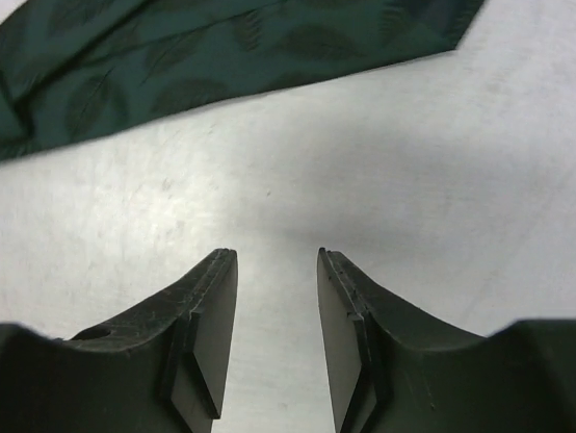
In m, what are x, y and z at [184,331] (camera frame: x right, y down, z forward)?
(-0.019, 0.021, 0.076)

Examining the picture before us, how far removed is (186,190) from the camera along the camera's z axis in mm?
216

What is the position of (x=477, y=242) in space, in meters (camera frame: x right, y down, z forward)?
(0.102, 0.014, 0.223)

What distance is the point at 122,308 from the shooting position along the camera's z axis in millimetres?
232

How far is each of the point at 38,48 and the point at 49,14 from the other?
0.02 meters

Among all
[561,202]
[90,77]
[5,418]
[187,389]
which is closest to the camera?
[5,418]

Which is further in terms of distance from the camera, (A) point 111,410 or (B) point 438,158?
(B) point 438,158

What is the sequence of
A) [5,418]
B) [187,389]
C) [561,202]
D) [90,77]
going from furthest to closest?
[561,202], [90,77], [187,389], [5,418]

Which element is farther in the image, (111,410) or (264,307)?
(264,307)

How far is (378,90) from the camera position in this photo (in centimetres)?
20.3

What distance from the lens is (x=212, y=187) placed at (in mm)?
215

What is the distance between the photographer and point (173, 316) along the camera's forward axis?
0.08 meters

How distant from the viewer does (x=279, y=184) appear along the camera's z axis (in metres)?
0.21

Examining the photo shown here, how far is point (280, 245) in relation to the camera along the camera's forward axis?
0.22 m

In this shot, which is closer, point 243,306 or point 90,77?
point 90,77

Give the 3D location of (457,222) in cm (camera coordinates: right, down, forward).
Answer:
(9.1, 0.3, 22.0)

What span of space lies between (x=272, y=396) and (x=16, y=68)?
0.22 metres

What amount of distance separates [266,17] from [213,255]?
12.3 centimetres

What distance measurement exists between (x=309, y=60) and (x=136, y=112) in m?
0.09

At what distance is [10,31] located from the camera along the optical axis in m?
0.19

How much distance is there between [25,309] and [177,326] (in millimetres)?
206

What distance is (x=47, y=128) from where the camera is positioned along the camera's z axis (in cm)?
20.4

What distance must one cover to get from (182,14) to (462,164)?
0.16 metres
